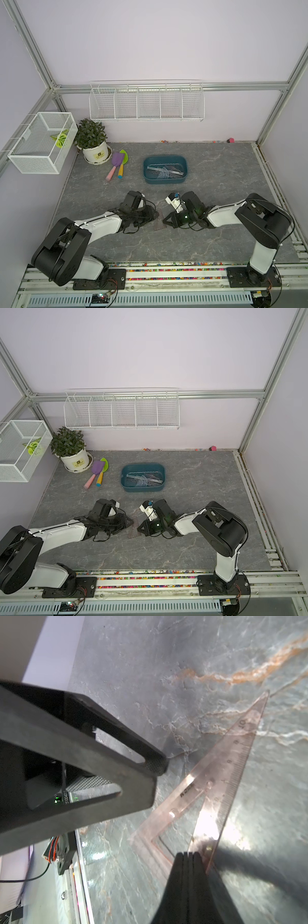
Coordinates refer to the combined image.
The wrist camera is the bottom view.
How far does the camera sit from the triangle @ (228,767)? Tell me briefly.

Around 3.4 in.

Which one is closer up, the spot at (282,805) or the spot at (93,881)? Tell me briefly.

The spot at (282,805) is closer.

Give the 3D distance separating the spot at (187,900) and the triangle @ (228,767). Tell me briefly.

It's about 2.3 in.

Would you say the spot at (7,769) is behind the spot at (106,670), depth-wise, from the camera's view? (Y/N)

N

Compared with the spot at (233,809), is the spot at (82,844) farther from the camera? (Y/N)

Y

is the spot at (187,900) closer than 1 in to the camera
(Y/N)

N

